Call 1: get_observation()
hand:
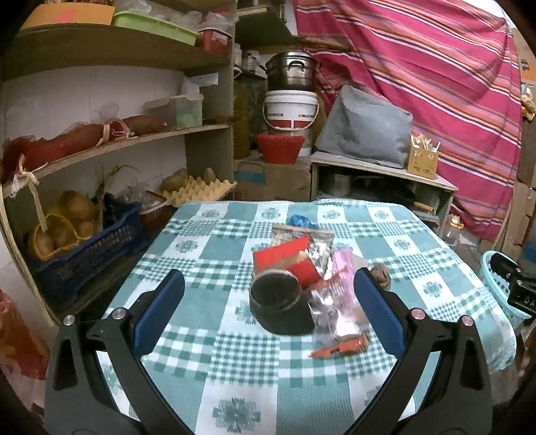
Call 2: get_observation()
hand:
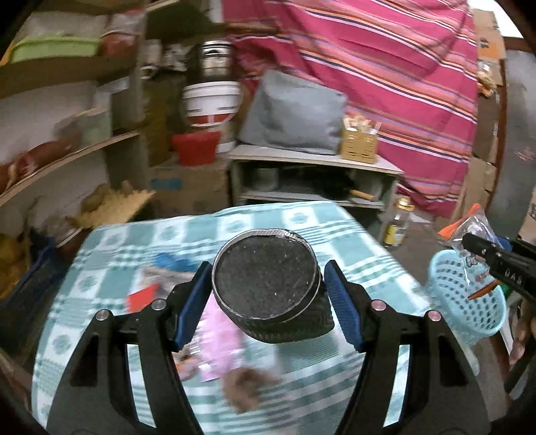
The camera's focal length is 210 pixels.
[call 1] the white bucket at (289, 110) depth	98 cm
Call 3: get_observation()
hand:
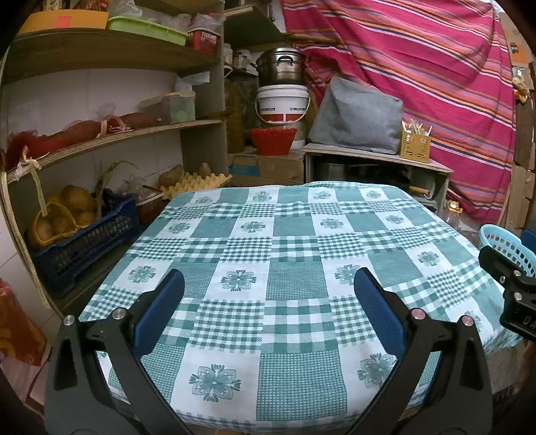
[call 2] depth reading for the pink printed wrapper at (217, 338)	21 cm
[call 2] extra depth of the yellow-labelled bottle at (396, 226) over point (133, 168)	35 cm
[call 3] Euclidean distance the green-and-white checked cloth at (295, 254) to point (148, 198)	49 cm
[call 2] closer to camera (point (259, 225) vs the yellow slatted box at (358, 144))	point (259, 225)
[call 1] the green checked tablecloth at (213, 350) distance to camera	20 cm
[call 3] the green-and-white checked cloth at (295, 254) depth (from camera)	32 cm
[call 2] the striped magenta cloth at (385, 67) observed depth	84 cm
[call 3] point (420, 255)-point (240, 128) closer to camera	point (420, 255)
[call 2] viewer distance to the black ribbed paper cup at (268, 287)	10 cm
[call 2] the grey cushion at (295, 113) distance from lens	81 cm
